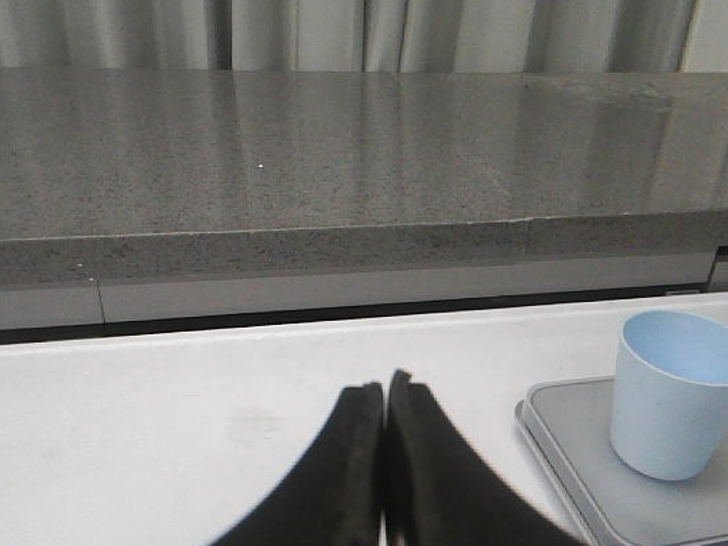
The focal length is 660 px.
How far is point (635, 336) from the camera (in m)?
0.401
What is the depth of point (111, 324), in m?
0.573
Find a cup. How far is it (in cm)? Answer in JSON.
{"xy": [677, 348], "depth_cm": 40.7}
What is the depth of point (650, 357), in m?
0.409
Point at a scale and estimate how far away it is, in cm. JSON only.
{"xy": [725, 534], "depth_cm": 36.8}
